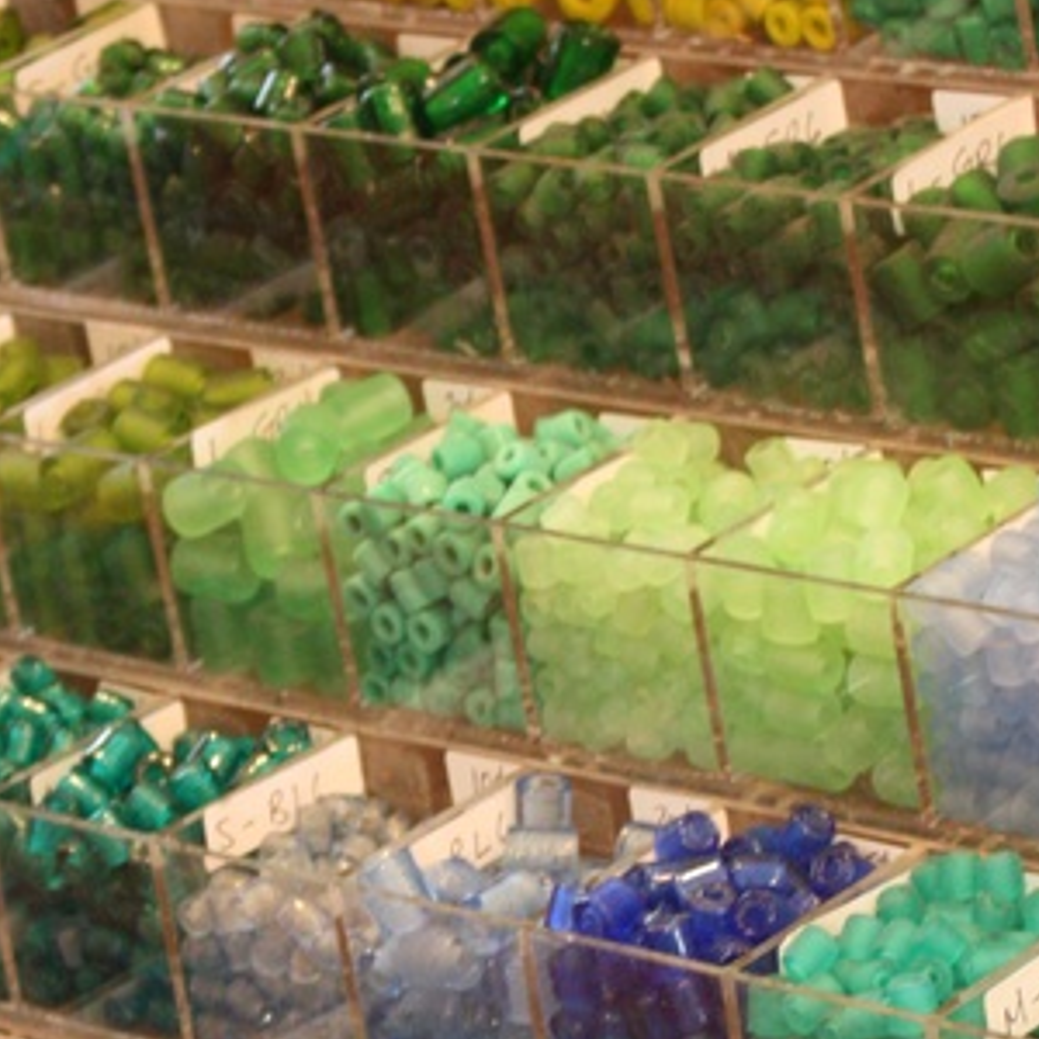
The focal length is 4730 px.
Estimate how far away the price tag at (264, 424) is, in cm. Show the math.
Edges: (190, 457), (340, 376)
True size ≈ 9.9 cm
Apparent size = √((340 - 190)² + (457 - 376)²) = 170 px
Distance = focal length × true size / apparent size = 4730 × 9.9 / 170 = 275.5 cm
